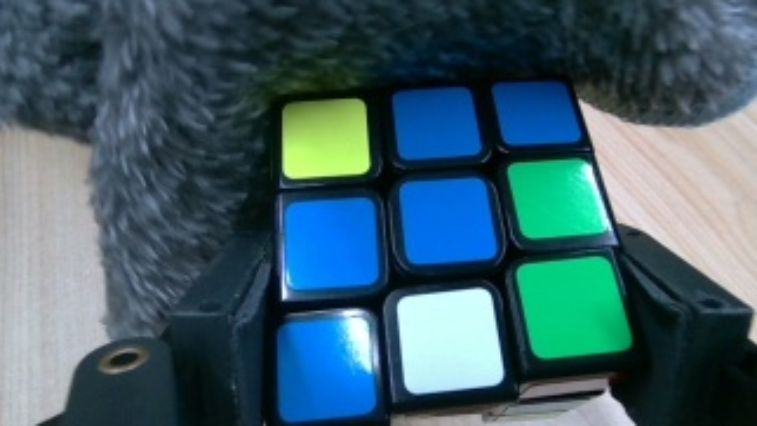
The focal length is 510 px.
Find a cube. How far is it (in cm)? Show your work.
Location: (440, 253)
Edges: (277, 268), (616, 239)
Size in pixels = sqrt((616 - 277)^2 + (268 - 239)^2) = 340 px
True size: about 5.4 cm
Distance from the camera = focal length * true size / size in pixels = 510 * 5.4 / 340 = 8.1 cm
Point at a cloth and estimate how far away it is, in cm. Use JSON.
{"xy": [386, 24], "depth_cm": 9.4}
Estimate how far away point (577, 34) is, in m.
0.101
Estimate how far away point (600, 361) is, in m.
0.074
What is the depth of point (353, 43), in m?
0.097
